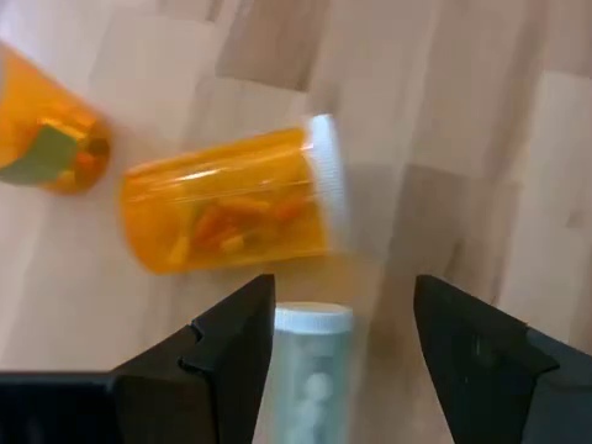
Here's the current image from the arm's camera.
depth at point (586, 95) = 149 millimeters.
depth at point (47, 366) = 154 millimeters.
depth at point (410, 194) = 151 millimeters.
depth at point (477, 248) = 146 millimeters.
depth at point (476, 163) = 150 millimeters.
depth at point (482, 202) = 148 millimeters.
